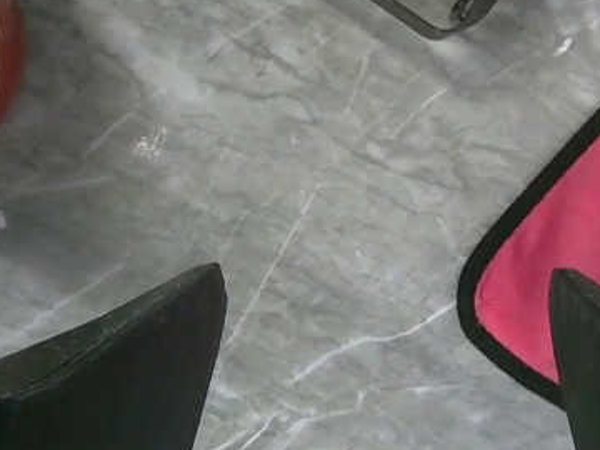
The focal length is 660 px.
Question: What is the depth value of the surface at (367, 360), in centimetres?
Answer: 31.3 centimetres.

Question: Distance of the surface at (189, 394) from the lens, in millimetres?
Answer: 131 millimetres.

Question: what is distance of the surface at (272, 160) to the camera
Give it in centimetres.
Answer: 29.7 centimetres.

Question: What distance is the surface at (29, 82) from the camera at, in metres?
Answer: 0.300 metres.

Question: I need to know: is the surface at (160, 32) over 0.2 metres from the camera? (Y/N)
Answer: Y.

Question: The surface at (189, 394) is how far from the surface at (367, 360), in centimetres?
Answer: 19.2 centimetres.

